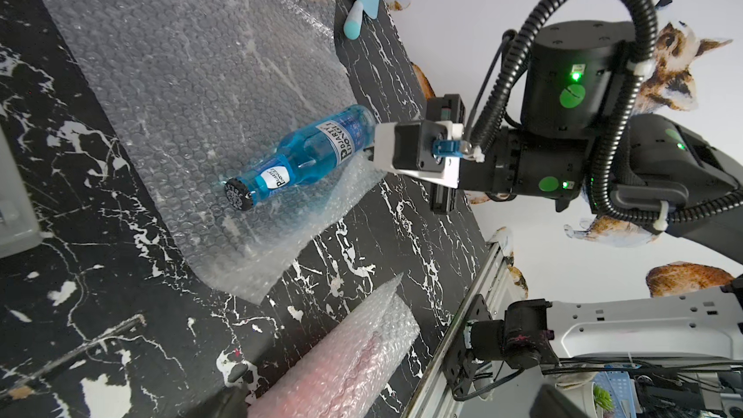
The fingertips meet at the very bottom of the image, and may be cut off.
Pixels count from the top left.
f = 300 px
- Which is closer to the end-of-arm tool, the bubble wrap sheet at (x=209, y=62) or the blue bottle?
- Weighing the bubble wrap sheet at (x=209, y=62) against the blue bottle, the one closer to the hand is the blue bottle.
